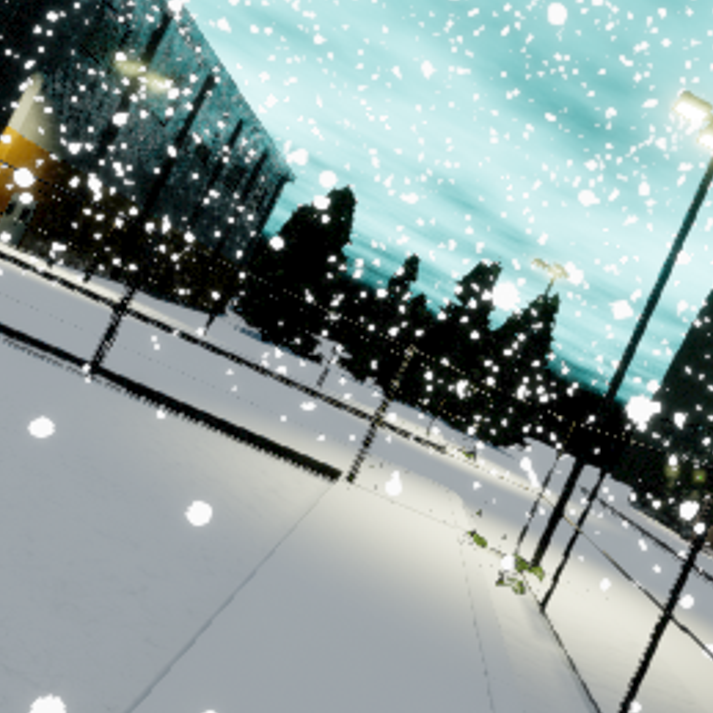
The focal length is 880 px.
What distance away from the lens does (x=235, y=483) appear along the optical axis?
14.0 m

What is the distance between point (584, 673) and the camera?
10.9 metres

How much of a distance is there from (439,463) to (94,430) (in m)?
21.0

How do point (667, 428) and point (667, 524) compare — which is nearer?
point (667, 524)

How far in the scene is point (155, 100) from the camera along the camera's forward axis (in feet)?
190

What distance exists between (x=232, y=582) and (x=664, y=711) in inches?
226

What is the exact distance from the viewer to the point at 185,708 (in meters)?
5.70

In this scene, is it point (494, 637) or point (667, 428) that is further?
point (667, 428)

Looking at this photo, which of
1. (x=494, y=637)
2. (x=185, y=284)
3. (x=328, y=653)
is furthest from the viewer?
(x=185, y=284)

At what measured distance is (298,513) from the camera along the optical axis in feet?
44.7

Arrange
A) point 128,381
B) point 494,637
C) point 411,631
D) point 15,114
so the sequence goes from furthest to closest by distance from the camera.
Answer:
point 15,114 > point 128,381 > point 494,637 > point 411,631

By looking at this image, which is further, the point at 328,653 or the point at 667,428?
the point at 667,428

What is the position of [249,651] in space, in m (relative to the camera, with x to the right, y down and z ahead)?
(-0.75, 2.28, 7.02)

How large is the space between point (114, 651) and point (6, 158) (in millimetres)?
42745

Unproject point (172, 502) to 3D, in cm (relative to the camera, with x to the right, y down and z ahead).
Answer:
(-208, 179, 1130)

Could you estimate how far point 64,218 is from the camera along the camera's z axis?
175ft

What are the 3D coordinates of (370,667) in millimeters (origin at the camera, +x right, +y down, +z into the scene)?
(172, 2697, 7655)

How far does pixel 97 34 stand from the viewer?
48.1 meters

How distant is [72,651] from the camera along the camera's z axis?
20.8 ft

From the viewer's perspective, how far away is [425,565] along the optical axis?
12734mm

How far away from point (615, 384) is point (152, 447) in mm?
8646

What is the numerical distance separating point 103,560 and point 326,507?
19.7 feet

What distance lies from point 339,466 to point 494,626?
8.90 meters
